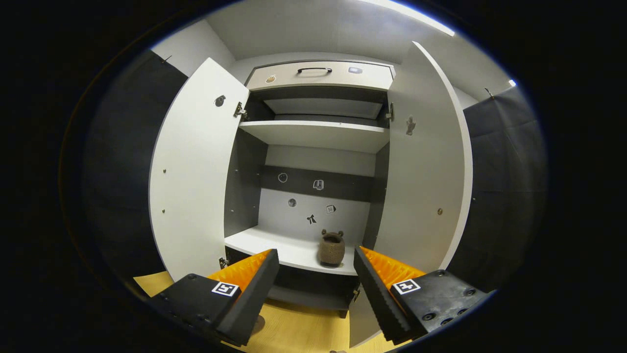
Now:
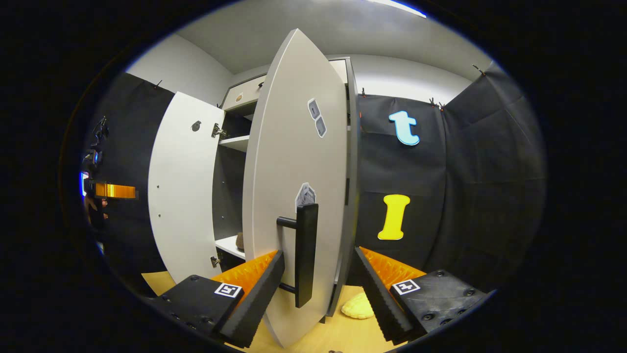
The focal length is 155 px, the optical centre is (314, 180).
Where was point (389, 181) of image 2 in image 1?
hidden
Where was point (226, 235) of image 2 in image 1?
[233, 231]
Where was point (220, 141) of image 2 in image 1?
[241, 123]
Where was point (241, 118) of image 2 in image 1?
[260, 102]
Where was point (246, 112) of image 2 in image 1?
[271, 96]
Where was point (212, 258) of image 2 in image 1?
[221, 259]
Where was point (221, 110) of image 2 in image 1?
[246, 88]
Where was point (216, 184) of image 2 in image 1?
[230, 171]
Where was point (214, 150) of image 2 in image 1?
[233, 132]
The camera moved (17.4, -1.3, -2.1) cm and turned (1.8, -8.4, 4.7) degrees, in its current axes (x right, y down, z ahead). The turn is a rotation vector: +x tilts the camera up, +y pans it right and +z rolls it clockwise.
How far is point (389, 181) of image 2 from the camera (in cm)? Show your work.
In image 1: hidden, so can't triangulate
Estimated depth ≈ 84.7 cm
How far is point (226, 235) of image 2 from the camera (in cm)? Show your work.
In image 1: (233, 231)
Lens distortion: too large to triangulate
Estimated depth ≈ 56.8 cm
